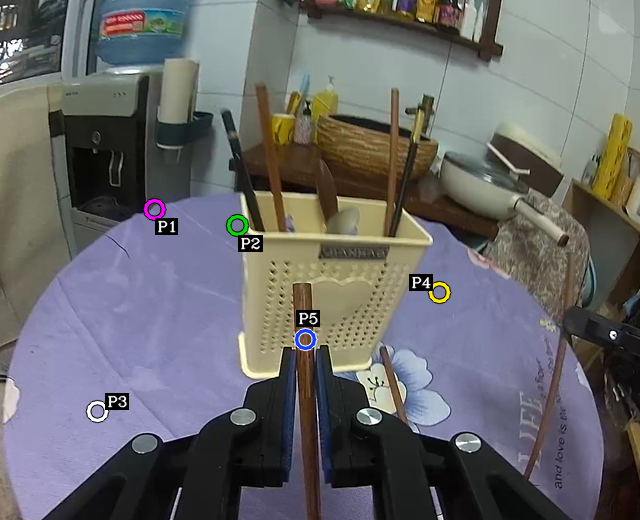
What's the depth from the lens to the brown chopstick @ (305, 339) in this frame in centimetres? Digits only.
11.6
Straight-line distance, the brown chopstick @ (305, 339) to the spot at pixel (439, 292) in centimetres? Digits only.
38.0
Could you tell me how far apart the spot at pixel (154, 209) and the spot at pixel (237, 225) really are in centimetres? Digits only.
15.1
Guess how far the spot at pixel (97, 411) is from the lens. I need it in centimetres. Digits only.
20.2
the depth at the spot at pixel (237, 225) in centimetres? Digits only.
50.5
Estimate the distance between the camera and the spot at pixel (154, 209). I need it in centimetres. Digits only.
49.0
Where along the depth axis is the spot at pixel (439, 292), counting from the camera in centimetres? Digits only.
44.8
